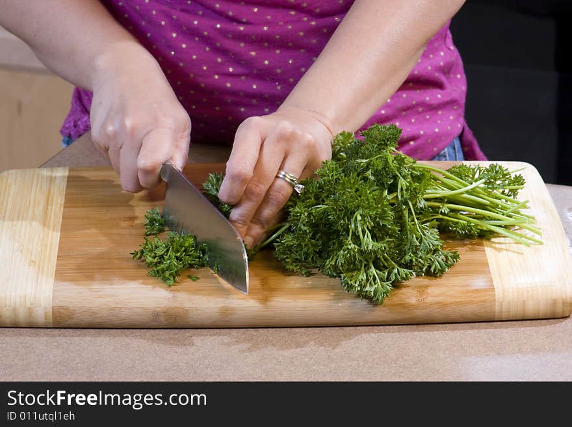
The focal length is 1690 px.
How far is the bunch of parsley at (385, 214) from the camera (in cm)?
136.8
